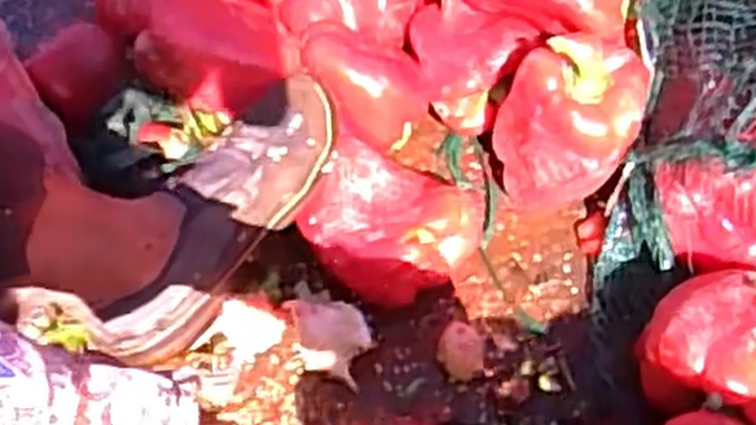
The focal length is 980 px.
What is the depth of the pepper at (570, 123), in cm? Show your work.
Opposite edges: (568, 34), (568, 207)
Physical size ≈ 11.7 cm
Apparent size = 207 − 34 = 173 px
Distance = focal length × physical size / apparent size = 980 × 11.7 / 173 = 66.3 cm
